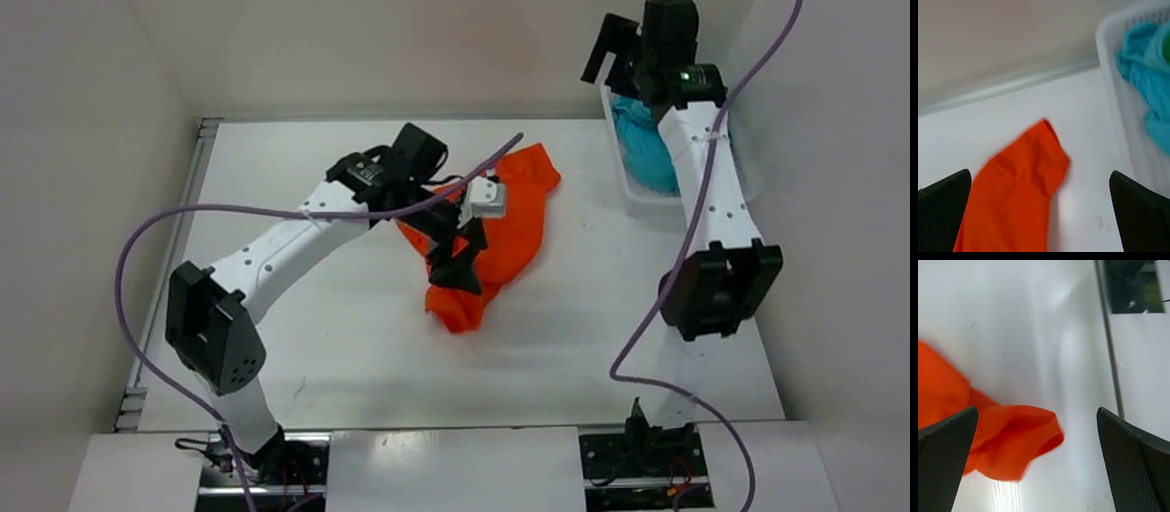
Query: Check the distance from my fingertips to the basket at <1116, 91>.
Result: 28.1 centimetres.
